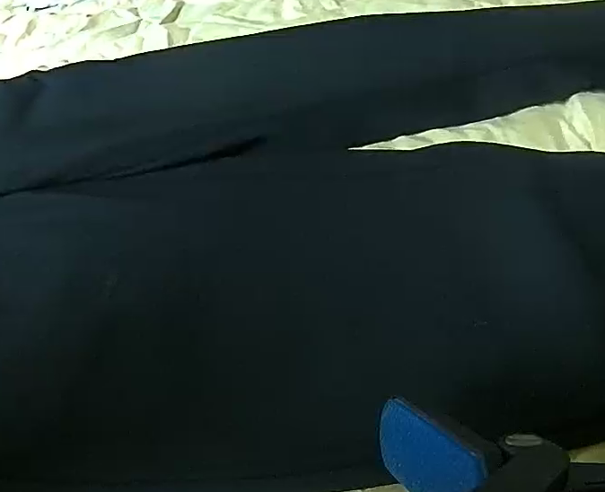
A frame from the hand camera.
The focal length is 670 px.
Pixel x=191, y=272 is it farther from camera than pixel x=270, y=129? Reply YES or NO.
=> NO
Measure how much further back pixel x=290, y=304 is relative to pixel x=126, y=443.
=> approx. 4.7cm
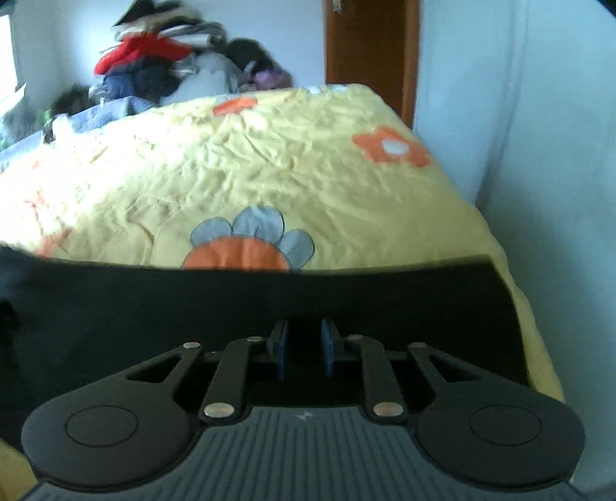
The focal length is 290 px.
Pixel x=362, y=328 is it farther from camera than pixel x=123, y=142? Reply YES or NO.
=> NO
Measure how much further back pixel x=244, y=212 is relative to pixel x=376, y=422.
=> approx. 19.5cm
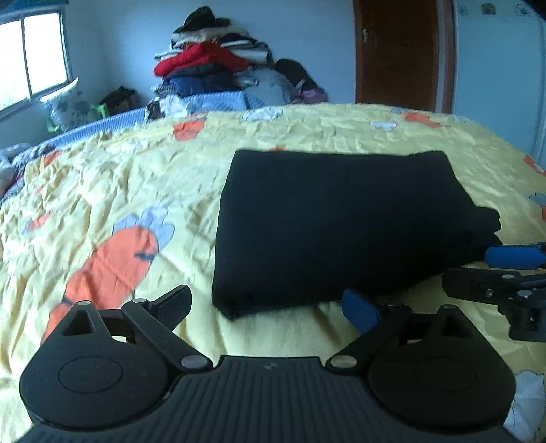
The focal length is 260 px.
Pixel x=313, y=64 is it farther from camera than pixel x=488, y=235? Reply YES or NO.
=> YES
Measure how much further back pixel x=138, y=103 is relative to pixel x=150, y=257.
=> approx. 202.7cm
